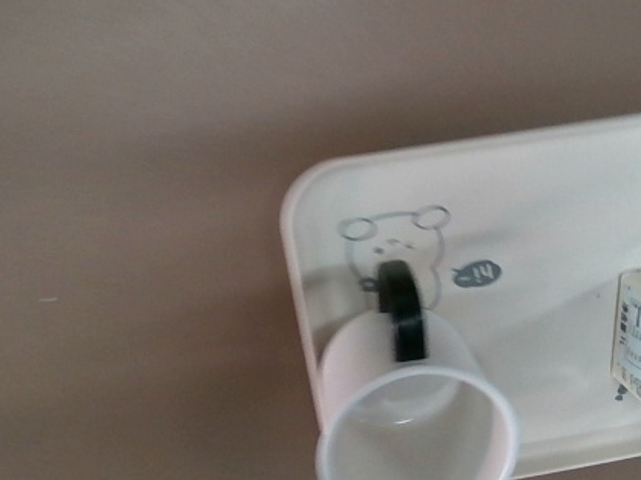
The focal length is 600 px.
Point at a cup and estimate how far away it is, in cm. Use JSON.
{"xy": [417, 433], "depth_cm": 36.5}
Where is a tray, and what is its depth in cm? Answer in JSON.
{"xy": [517, 227], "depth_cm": 33.7}
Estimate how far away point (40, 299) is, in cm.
32.6
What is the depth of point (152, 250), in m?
0.32
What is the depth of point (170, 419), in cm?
35.8
